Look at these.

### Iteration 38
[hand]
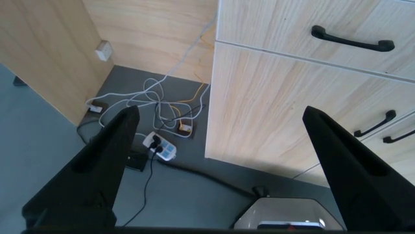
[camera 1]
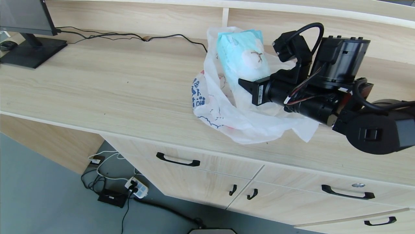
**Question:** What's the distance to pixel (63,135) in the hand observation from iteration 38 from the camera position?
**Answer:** about 1.066 m


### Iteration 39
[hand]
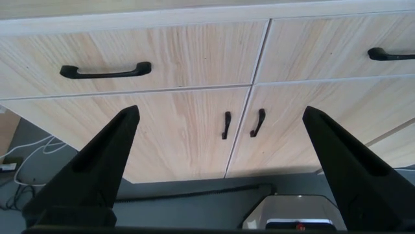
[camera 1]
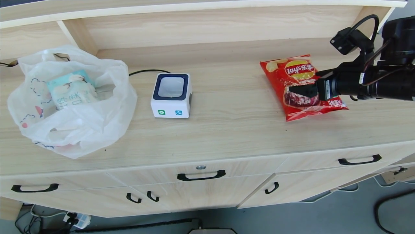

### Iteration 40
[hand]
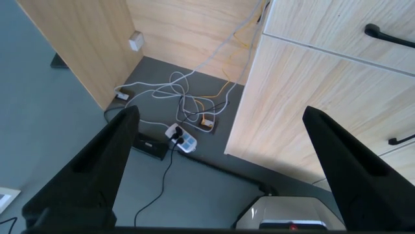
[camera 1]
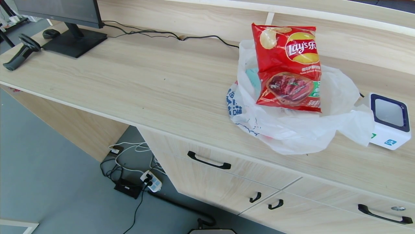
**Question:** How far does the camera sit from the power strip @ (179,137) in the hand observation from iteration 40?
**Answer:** about 1.065 m

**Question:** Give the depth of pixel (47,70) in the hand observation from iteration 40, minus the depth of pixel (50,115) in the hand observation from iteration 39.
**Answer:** 0.807 m

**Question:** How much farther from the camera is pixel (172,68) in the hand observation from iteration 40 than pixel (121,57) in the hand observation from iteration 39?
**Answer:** 0.970 m

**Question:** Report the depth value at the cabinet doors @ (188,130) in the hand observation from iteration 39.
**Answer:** about 0.518 m

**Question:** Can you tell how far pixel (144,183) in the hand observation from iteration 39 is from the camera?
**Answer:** about 1.018 m

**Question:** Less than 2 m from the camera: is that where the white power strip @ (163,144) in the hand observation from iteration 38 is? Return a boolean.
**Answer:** true

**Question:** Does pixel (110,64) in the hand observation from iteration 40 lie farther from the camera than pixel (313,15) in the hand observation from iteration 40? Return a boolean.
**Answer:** true

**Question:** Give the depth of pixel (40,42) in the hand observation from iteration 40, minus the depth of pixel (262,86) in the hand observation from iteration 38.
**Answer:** 0.808 m

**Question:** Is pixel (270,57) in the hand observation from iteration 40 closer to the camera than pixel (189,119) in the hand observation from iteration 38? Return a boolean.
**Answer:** true

